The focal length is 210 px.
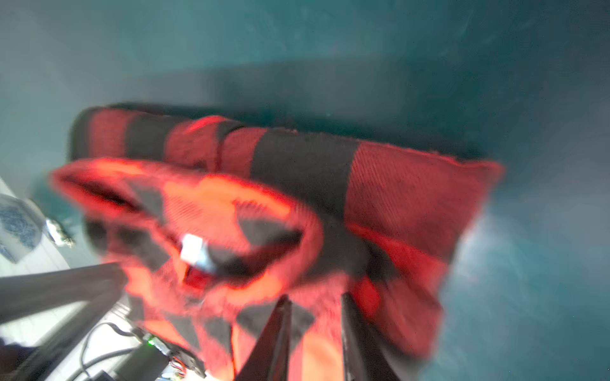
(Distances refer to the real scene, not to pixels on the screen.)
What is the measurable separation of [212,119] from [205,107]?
0.025 meters

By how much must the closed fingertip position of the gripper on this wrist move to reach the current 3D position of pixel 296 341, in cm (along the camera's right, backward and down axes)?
(-0.6, -2.4, 3.1)

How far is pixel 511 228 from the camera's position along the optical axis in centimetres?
8.7

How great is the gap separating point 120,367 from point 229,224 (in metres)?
0.450

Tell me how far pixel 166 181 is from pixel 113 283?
2.98 inches

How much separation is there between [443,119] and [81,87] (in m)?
0.253

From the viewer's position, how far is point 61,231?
0.360 meters

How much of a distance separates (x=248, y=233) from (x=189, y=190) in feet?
0.102

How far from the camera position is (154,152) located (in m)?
0.115

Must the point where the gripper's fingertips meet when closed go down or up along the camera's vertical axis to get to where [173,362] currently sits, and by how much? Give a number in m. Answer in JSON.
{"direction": "down", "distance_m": 0.249}

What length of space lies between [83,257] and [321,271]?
52.9 centimetres

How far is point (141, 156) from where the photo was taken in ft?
0.393

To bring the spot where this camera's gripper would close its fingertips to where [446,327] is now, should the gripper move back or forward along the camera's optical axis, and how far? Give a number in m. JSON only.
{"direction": "forward", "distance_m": 0.028}

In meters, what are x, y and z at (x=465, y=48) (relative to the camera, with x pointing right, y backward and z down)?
(0.051, -0.069, -0.042)

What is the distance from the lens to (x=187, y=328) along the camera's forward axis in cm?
15.5

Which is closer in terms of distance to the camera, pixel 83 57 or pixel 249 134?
pixel 249 134

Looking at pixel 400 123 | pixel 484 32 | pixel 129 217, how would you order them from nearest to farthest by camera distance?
pixel 484 32
pixel 400 123
pixel 129 217

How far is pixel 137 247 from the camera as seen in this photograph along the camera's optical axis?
0.472 ft

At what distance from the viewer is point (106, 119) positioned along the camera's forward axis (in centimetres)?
13.4

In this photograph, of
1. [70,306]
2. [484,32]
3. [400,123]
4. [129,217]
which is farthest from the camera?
[129,217]

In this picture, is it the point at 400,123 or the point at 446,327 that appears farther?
the point at 446,327

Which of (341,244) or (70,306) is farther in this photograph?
(70,306)

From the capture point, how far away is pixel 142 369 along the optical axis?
1.143ft

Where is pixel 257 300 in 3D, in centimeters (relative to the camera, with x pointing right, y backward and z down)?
(-2.5, -10.3, 5.2)

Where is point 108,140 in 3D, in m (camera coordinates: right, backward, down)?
(-0.125, -0.132, -0.026)

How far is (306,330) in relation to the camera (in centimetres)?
11.4

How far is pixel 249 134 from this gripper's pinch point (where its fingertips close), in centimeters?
7.7
